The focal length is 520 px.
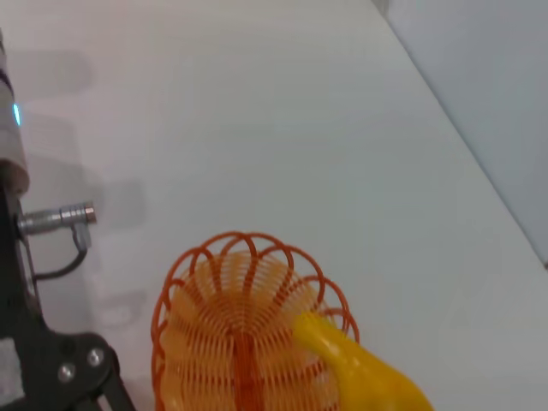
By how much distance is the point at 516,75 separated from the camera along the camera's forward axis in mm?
502

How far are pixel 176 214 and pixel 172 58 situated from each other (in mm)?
189

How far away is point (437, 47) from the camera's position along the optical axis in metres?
0.597

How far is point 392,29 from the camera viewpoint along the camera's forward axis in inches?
26.33

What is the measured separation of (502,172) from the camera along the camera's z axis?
0.518 m

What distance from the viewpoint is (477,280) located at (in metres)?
0.433

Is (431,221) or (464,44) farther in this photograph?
(464,44)

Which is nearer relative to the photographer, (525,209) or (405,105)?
(525,209)

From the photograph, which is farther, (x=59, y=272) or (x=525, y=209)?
(x=525, y=209)

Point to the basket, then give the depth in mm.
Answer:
(231, 333), 325 mm

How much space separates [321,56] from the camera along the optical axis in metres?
0.578

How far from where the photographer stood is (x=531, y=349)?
40.4 centimetres

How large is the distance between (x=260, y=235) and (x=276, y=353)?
0.250ft

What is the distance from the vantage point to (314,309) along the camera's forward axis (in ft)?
1.093

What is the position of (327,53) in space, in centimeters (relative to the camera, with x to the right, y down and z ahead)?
(5.4, -17.2, 58.6)

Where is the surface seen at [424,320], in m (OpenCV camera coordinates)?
(0.108, 0.086, 0.390)

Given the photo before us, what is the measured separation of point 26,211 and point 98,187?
1.97 inches

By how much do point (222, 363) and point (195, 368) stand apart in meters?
0.018
